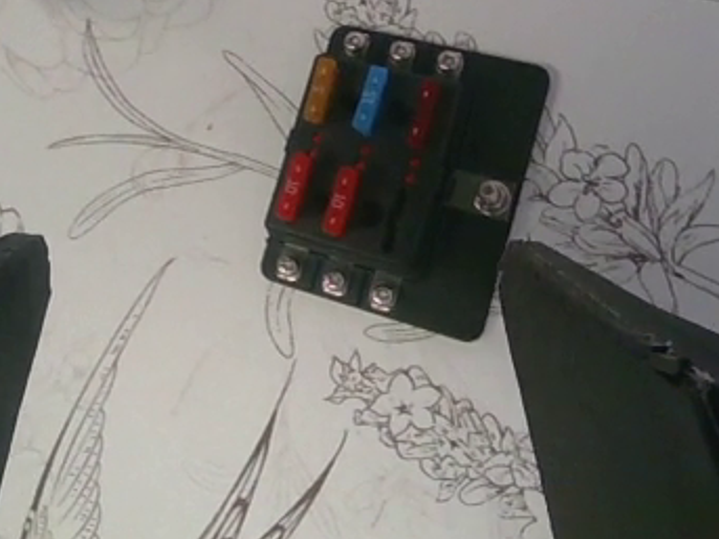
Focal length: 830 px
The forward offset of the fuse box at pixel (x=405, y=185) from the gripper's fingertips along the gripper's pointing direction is 6.4 centimeters.
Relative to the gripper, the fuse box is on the right.
